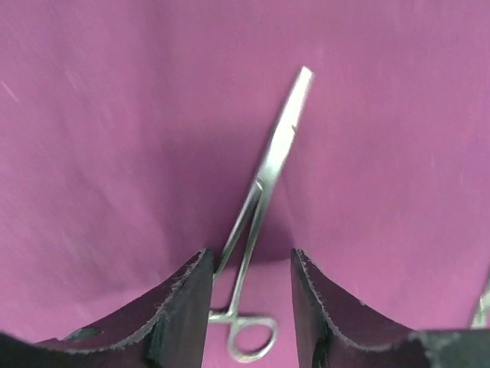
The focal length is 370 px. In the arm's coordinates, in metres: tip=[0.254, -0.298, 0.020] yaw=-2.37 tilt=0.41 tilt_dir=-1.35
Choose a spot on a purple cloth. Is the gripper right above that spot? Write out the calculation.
Purple cloth: at (128, 87)
Spot straight below the gripper: (250, 247)
Offset right in the picture ≈ -0.037 m
Offset up in the picture ≈ 0.067 m
Picture right, in the arm's axes = (cos(yaw), sin(yaw)) = (cos(-2.37), sin(-2.37)) = (-0.717, -0.697)
Picture up, in the arm's axes = (-sin(yaw), cos(yaw)) = (0.697, -0.717)
Move = offset right · picture right + offset up · picture up = -0.037 · (-0.717, -0.697) + 0.067 · (0.697, -0.717) = (0.073, -0.022) m
Goal = tip + move = (0.254, -0.298) + (0.073, -0.022) = (0.327, -0.320) m
Distance to move = √(0.073² + (-0.022)²) = 0.076 m
Lined up (within 0.02 m)? 0.076 ≥ 0.02, so no
